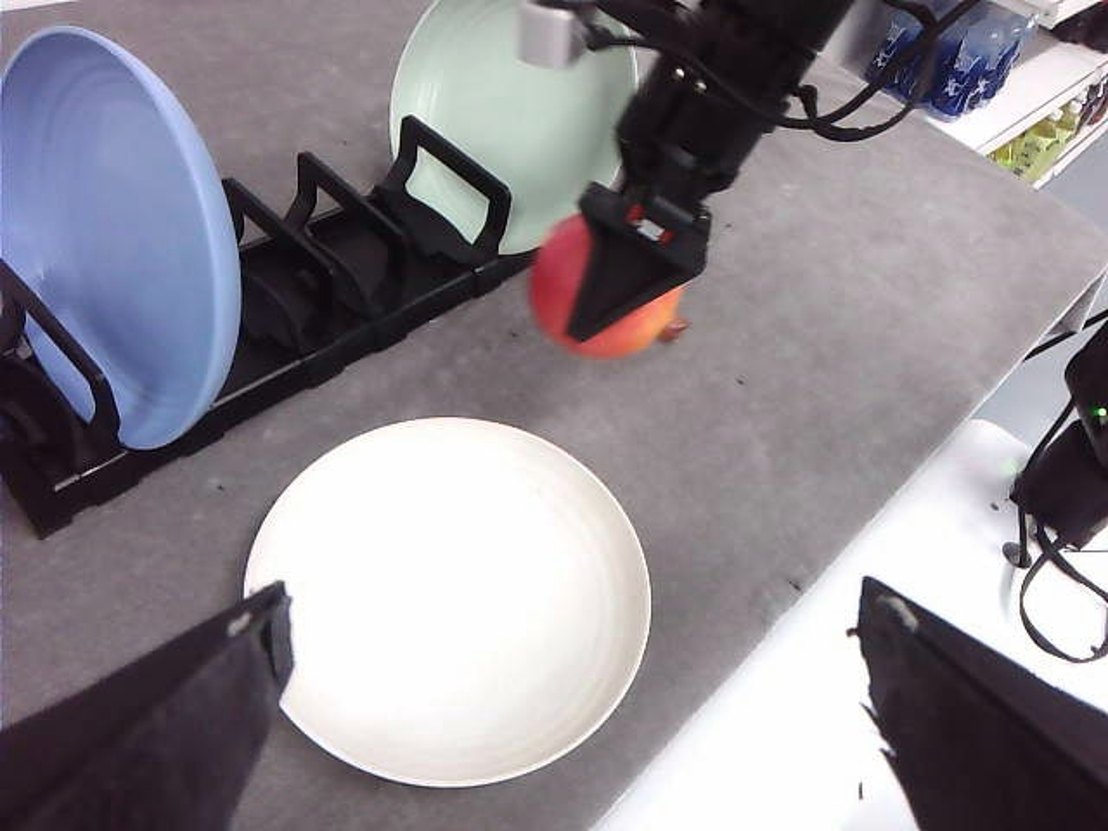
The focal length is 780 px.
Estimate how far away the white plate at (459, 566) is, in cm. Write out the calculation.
Actual size ~ 19.9 cm
Edges: (398, 425), (508, 777)
Size in the image = sqrt((508 - 398)**2 + (777 - 425)**2) = 369 px
Distance from the camera = focal length * actual size / size in the image = 780 * 19.9 / 369 = 42.1 cm
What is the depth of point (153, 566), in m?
0.40
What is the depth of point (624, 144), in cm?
38.0
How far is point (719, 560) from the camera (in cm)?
47.3
